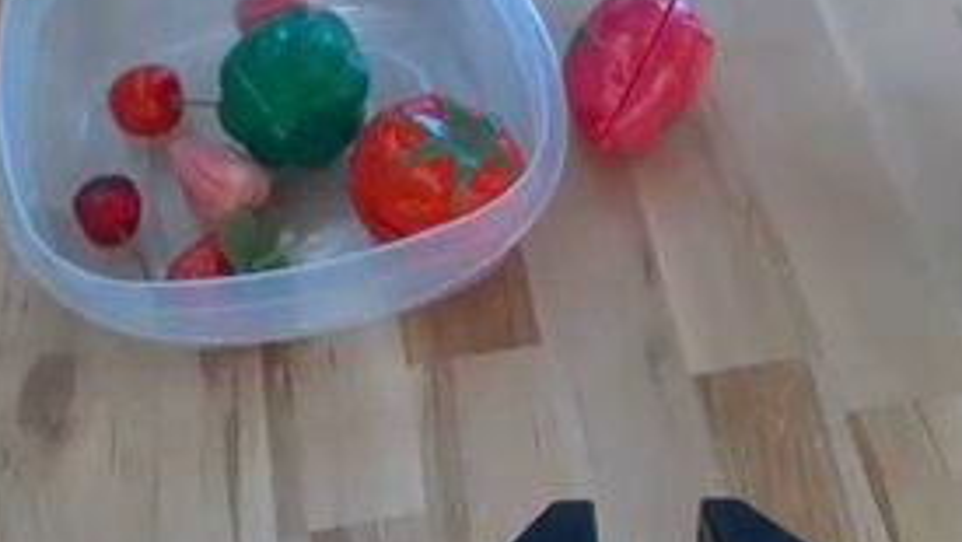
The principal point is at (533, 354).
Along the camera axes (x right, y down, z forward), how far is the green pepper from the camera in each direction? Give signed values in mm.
(-81, -91, 364)
